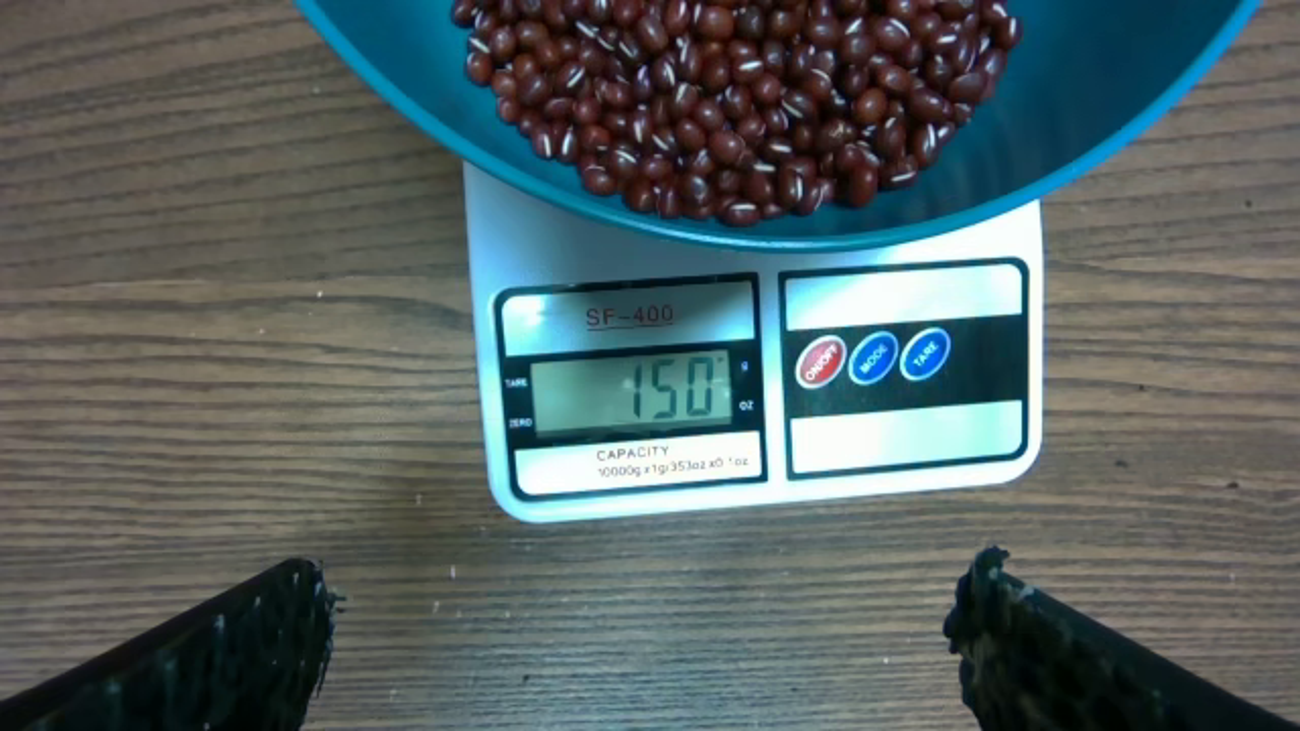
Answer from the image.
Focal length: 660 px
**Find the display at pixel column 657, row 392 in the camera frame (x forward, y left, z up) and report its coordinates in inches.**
(6.9, 0.0, -0.3)

